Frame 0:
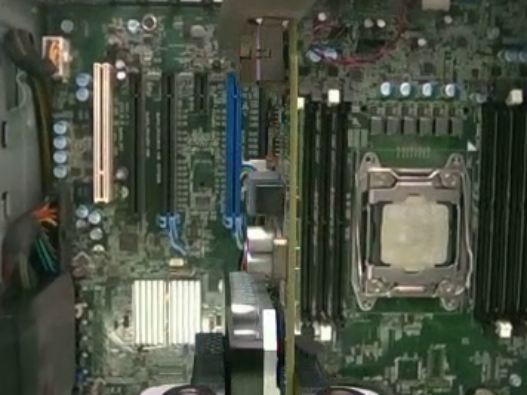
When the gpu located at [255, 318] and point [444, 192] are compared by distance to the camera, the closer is the gpu located at [255, 318].
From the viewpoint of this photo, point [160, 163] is 367 millimetres away.
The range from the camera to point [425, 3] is 341 millimetres.
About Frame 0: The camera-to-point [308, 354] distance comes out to 134 millimetres.
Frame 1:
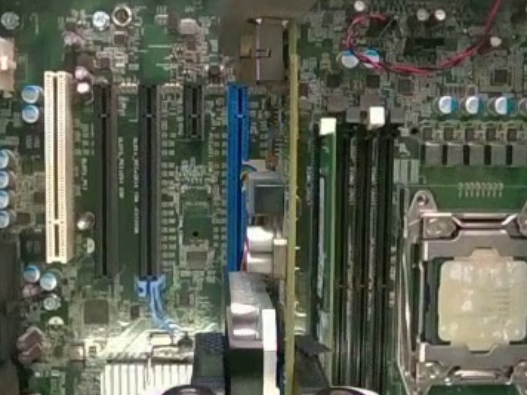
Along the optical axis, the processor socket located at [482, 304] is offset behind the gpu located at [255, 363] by 153 millimetres.
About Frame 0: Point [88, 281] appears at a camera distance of 372 millimetres.
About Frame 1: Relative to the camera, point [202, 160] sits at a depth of 271 millimetres.
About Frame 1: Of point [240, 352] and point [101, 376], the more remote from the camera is point [101, 376].
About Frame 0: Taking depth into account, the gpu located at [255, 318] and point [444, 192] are 273 millimetres apart.
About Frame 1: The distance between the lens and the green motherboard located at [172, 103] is 267 millimetres.
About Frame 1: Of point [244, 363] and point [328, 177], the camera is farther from point [328, 177].
